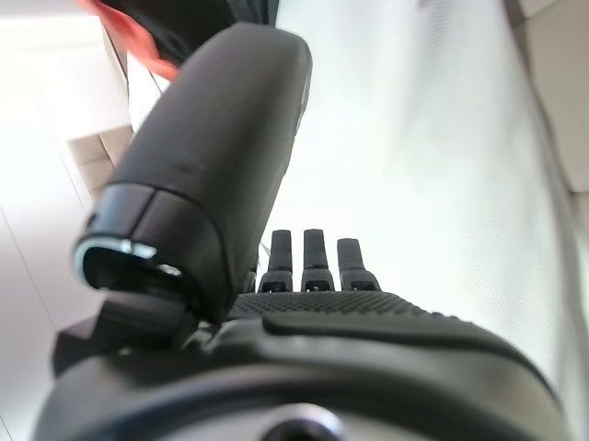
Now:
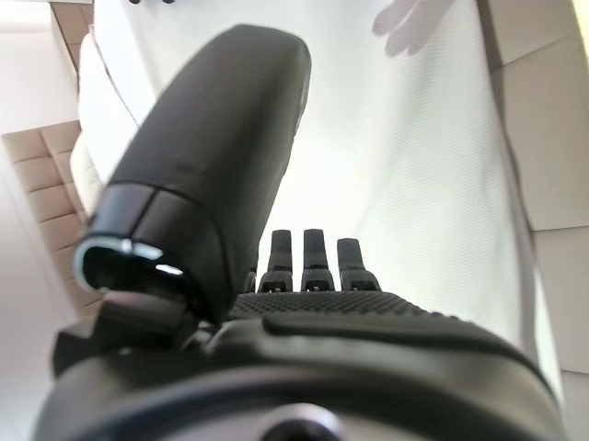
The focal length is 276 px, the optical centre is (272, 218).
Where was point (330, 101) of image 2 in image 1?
[344, 72]
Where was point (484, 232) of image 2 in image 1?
[511, 193]
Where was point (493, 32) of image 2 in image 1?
out of view
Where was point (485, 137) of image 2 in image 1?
[509, 93]
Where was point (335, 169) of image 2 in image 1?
[352, 139]
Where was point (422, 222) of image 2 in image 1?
[442, 186]
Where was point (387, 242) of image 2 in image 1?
[407, 208]
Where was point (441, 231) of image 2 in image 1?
[463, 194]
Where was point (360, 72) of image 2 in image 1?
[371, 39]
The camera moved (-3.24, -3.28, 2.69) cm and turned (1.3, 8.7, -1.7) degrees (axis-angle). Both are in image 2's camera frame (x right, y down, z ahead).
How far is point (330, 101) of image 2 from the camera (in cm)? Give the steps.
In image 1: (344, 72)
Lens distortion: small
With the camera's turn undone = (344, 72) rotated by (-1.3, -8.7, 1.7) degrees = (304, 85)
Shift in x = 304 - 330 = -26 px
Pixels from centre = 304 - 272 = 32 px
Depth = (focal length · move right - pixels from centre · move ahead) / shift = (276 · (-3.24) - 32 · 2.69) / (-26) = (-894.24 - 86.08) / (-26) = -980.32 / (-26) = 37.7 cm
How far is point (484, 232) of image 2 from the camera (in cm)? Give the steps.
In image 1: (511, 193)
Lens distortion: small
With the camera's turn undone = (511, 193) rotated by (-1.3, -8.7, 1.7) degrees = (446, 207)
Shift in x = 446 - 484 = -38 px
Pixels from centre = 446 - 272 = 174 px
Depth = (focal length · move right - pixels from centre · move ahead) / shift = (276 · (-3.24) - 174 · 2.69) / (-38) = (-894.24 - 468.06) / (-38) = -1362.3 / (-38) = 35.9 cm
